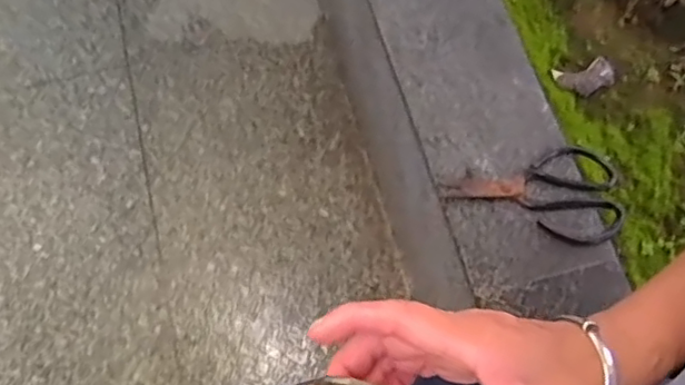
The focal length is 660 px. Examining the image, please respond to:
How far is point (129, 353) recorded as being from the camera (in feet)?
3.284

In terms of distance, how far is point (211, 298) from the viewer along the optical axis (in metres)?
1.030

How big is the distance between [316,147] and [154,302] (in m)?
0.373

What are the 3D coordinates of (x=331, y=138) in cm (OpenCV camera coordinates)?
(-1.9, -9.5, 116.4)

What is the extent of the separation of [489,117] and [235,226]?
20.32 inches

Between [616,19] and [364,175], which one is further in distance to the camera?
[364,175]

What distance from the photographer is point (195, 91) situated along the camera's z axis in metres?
1.183

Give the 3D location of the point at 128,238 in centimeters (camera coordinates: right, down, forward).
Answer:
(-34.6, 7.5, 106.4)

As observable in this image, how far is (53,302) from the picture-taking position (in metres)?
1.024

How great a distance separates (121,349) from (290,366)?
0.260 m

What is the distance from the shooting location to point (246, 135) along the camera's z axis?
114.6 cm

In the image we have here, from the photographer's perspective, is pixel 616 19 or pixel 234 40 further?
pixel 234 40

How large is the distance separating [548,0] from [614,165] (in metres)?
0.228

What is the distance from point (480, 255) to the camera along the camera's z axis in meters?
0.655

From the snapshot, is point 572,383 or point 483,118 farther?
point 483,118

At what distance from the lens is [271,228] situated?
3.547 feet

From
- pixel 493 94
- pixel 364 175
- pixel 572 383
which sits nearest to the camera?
pixel 572 383

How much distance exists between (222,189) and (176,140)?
126 mm

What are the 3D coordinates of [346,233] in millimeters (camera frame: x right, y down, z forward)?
(6, 66, 1064)

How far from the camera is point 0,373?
98.4 centimetres

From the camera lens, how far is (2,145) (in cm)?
112.7

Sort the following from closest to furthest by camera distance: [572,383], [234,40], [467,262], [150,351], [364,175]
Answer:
[572,383]
[467,262]
[150,351]
[364,175]
[234,40]

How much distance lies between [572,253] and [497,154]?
4.95 inches
